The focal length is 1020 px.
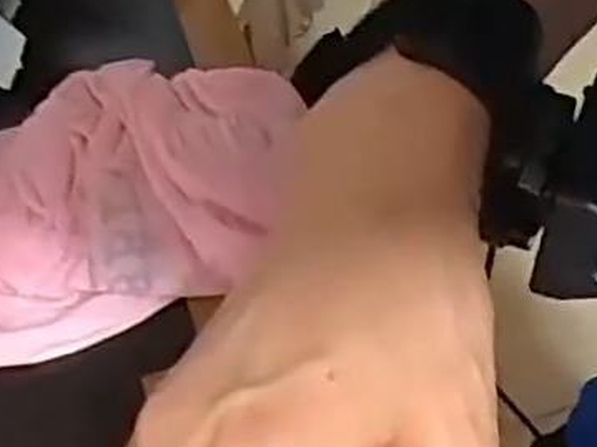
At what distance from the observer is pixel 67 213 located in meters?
0.32

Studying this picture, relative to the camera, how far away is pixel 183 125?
328 mm

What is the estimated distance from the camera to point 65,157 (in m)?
0.33

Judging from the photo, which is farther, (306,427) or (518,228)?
(518,228)

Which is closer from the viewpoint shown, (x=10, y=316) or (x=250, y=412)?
(x=250, y=412)

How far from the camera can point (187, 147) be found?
31.8 centimetres

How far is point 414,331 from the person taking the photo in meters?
0.21

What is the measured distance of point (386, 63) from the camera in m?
0.26

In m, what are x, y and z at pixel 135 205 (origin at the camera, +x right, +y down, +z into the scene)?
(-0.050, -0.005, 0.313)

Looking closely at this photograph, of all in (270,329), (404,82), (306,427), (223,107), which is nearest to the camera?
(306,427)

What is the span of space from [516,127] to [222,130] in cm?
10.3

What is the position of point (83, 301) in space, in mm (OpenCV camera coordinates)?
(-63, 23, 303)

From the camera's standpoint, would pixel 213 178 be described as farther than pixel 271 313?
Yes

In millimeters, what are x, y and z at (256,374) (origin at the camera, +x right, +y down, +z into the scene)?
(-8, 30, 203)

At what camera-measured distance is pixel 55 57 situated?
0.41 metres

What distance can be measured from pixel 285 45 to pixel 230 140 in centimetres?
117.3

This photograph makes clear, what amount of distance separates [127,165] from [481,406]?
0.15 meters

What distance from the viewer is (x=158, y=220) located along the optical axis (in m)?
0.31

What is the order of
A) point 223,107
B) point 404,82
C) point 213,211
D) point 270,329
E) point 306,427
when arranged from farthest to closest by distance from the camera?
point 223,107
point 213,211
point 404,82
point 270,329
point 306,427

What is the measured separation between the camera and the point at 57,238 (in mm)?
314
